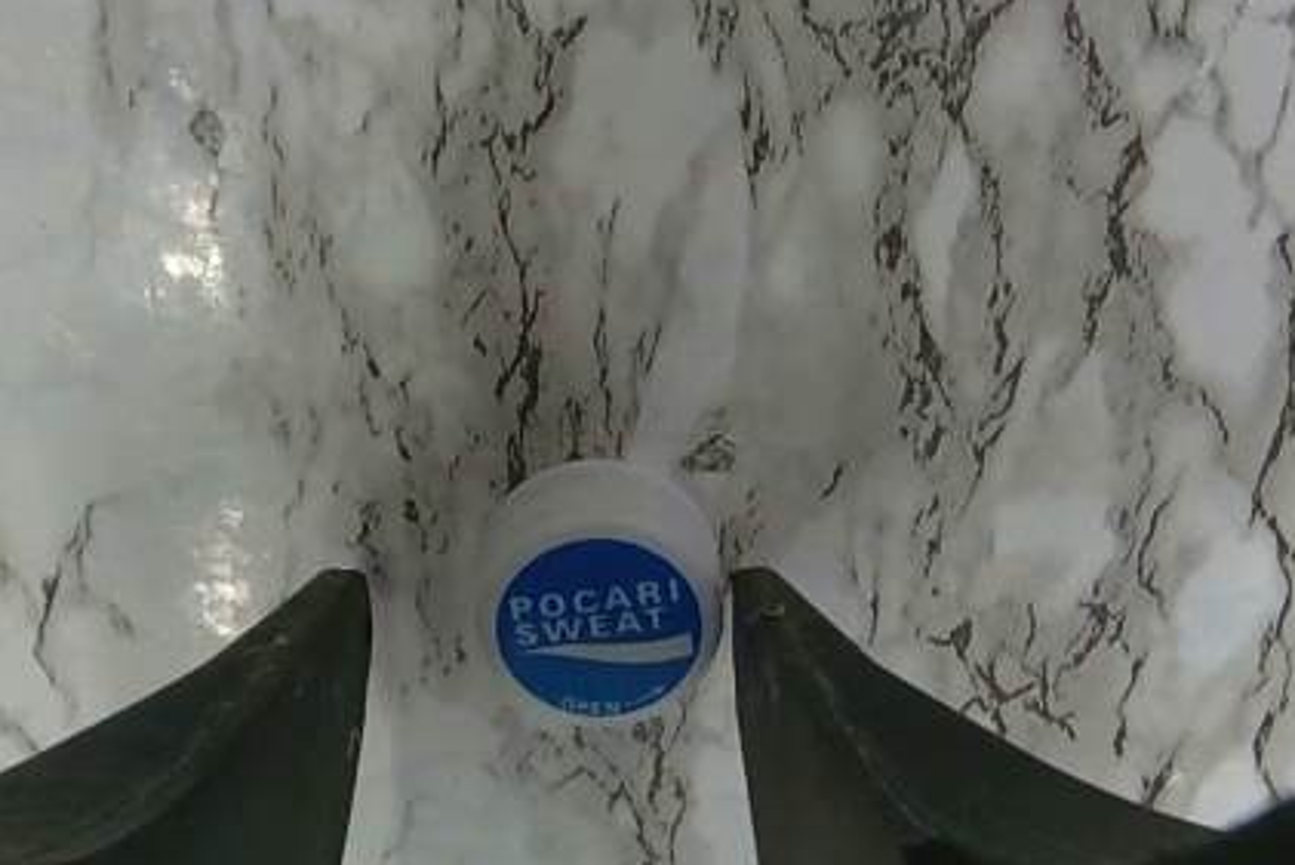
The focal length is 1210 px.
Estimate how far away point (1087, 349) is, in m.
0.14
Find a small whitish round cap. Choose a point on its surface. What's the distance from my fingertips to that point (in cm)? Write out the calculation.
Where the fingertips would meet: pixel (546, 597), depth ≈ 14.9 cm
Small whitish round cap: pixel (598, 561), depth ≈ 13.3 cm
Ahead = object depth − fingertip depth = 13.3 − 14.9 = -1.6 cm
Right of the fingertips ≈ 0.6 cm
Down from the fingertips ≈ -0.6 cm
Total distance = √(ahead² + right² + down²) = √((-1.6)² + 0.6² + (-0.6)²) = 1.8 cm
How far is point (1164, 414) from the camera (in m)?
0.15
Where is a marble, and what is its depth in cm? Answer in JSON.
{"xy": [195, 136], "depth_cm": 13.5}
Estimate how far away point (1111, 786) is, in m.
0.17
